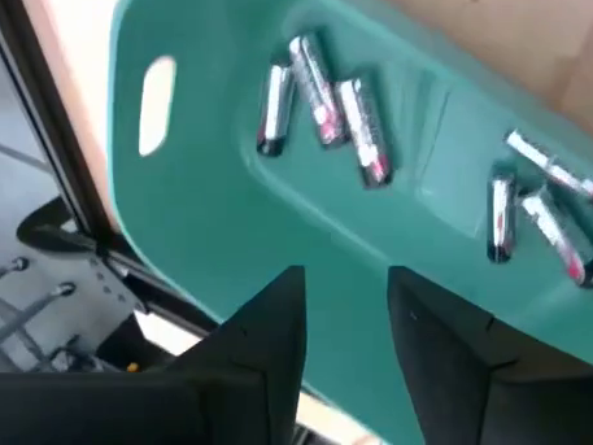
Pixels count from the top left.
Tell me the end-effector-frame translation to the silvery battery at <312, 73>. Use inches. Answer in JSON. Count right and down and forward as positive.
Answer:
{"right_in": -0.4, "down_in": -2.0, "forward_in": 3.6}
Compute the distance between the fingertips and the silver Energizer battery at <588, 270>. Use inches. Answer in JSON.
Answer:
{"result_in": 4.5}
